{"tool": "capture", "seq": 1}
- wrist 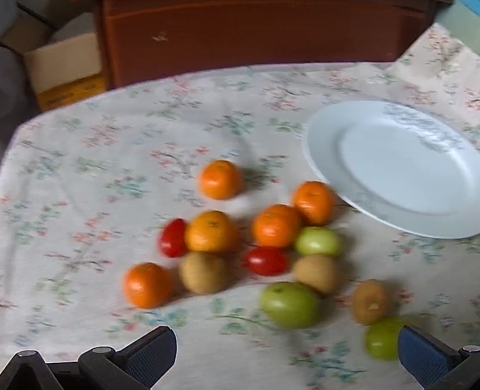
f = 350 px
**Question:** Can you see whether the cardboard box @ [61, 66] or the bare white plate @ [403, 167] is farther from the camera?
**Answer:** The cardboard box.

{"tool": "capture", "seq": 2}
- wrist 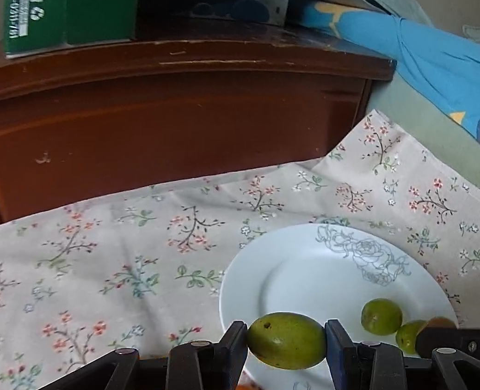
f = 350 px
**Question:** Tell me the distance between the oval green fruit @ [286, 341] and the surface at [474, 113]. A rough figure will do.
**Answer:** 12 inches.

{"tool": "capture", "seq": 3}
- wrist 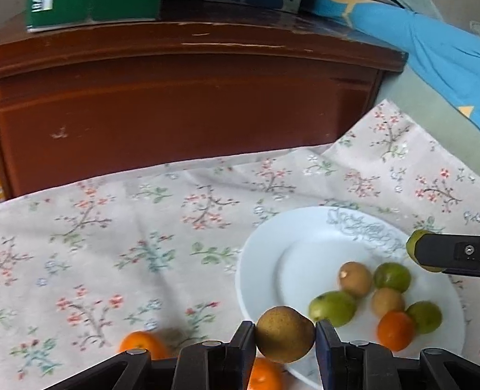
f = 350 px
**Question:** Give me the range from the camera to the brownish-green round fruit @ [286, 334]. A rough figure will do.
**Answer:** 5 inches.

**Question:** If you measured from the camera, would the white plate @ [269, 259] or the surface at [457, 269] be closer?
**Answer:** The surface at [457, 269].

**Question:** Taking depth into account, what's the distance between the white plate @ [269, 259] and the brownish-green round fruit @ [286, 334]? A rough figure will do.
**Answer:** 6 inches.

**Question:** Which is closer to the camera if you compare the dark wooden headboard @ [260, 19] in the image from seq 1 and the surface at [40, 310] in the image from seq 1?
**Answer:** The surface at [40, 310] in the image from seq 1.

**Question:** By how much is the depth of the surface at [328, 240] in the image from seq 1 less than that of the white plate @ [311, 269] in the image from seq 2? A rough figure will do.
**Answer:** 3 inches.

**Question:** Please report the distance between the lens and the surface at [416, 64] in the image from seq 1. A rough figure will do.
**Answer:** 17 inches.

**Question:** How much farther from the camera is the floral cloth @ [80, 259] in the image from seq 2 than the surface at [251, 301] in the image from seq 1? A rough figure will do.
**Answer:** 3 inches.

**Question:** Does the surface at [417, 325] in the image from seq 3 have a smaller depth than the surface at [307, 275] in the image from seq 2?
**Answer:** Yes.

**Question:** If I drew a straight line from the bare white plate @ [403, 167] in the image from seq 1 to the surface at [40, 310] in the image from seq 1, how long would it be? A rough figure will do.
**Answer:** 13 inches.

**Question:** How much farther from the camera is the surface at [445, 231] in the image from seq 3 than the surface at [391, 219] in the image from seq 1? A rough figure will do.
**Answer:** 4 inches.

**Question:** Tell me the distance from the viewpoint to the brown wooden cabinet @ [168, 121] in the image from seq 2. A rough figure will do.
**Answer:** 13 inches.

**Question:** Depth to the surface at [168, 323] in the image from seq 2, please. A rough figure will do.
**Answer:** 10 inches.

